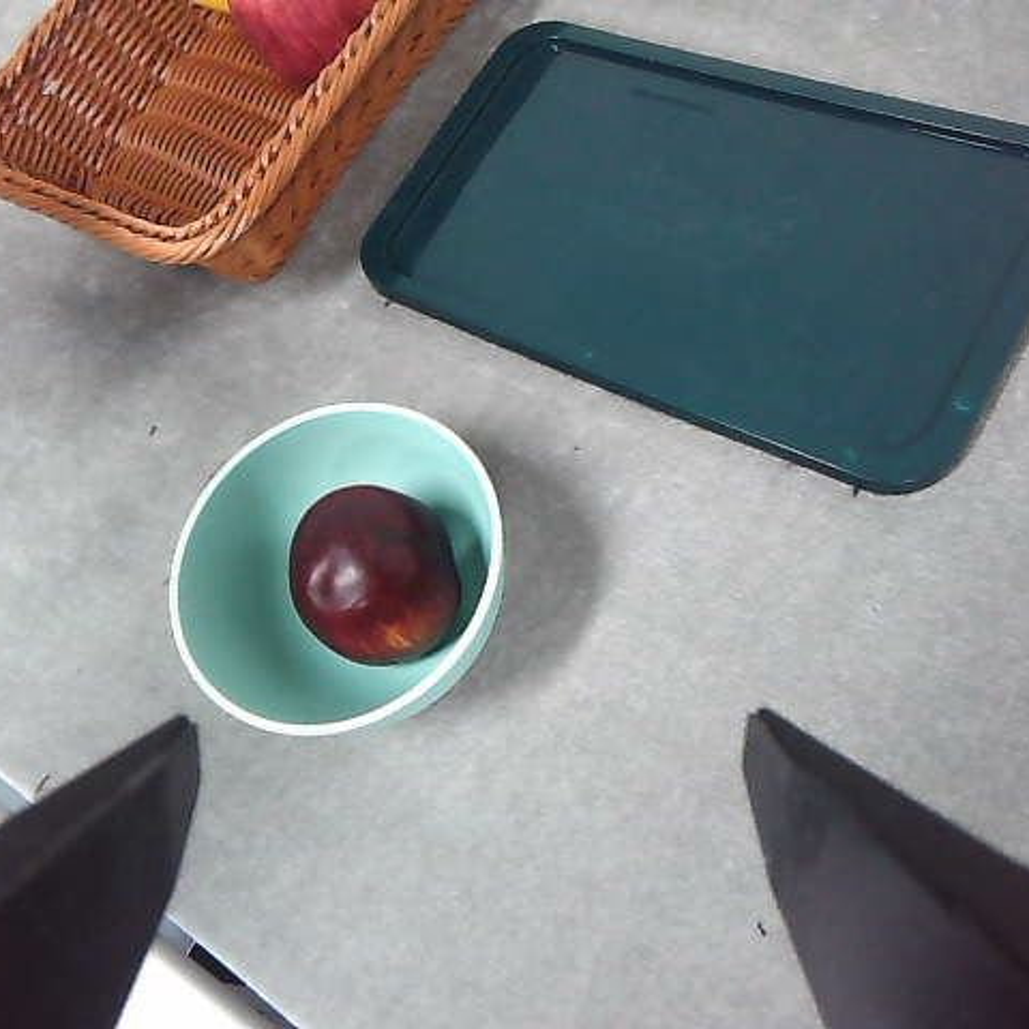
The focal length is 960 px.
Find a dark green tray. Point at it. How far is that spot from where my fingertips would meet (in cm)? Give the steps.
Where the fingertips would meet: at (479, 743), depth: about 12.3 cm
Dark green tray: at (732, 236), depth: about 39.6 cm
Ahead = object depth - fingertip depth = 39.6 - 12.3 = 27.3 cm
Right of the fingertips: about 10.6 cm
Down from the fingertips: about -14.2 cm
Total distance = sqrt(ahead^2 + right^2 + down^2) = sqrt(27.3^2 + 10.6^2 + (-14.2)^2) = 32.5 cm
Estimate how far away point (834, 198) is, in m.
0.39
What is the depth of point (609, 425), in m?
0.38
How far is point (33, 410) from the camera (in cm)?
46.8
